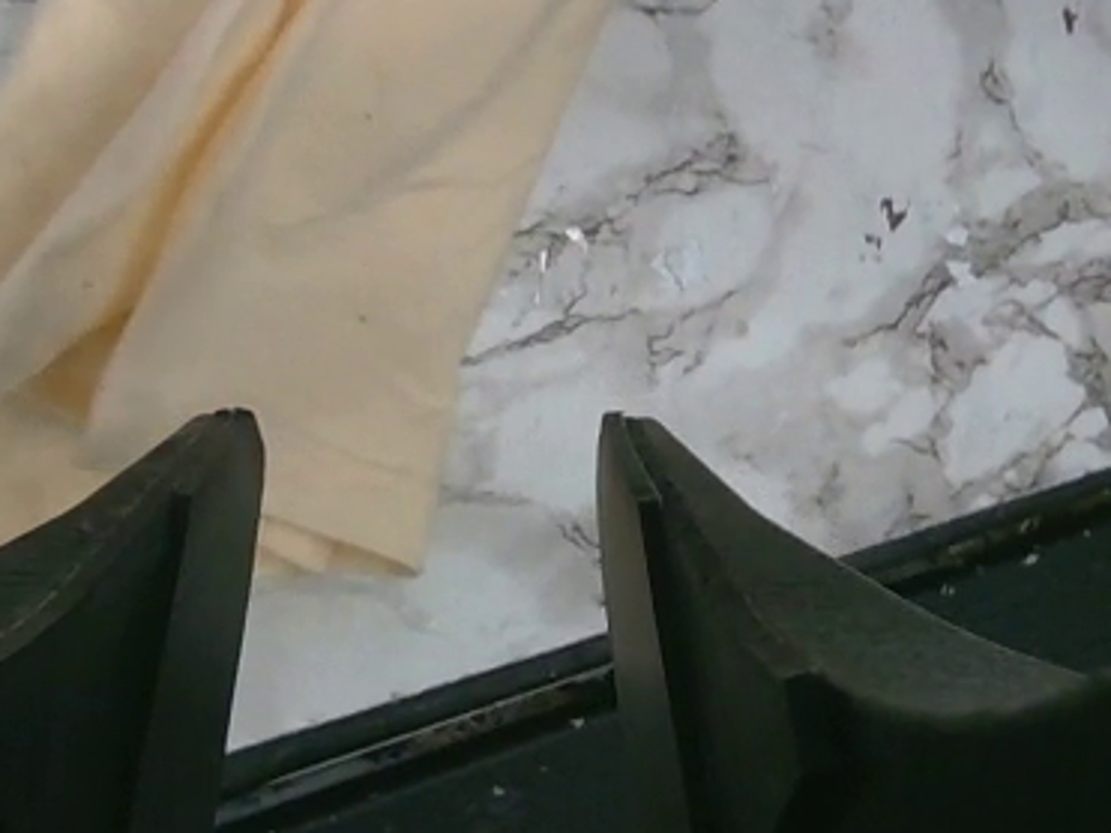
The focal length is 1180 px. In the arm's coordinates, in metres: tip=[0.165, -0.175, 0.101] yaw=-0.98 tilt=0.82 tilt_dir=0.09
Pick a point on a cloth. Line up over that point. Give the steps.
Cloth: at (241, 181)
Spot straight below the gripper: (255, 331)
Offset right in the image ≈ -0.002 m
Offset up in the image ≈ 0.028 m
Image right, in the arm's axes = (cos(yaw), sin(yaw)) = (cos(-0.98), sin(-0.98)) = (0.557, -0.830)
Image up, in the arm's axes = (-sin(yaw), cos(yaw)) = (0.830, 0.557)
Move = offset right * image right + offset up * image up = -0.002 * (0.557, -0.830) + 0.028 * (0.830, 0.557) = (0.022, 0.017) m
New position = tip + move = (0.165, -0.175) + (0.022, 0.017) = (0.187, -0.158) m
Distance to move = sqrt(0.022^2 + 0.017^2) = 0.028 m
Lined up to begin with (within 0.02 m)? 0.028 >= 0.02, so no
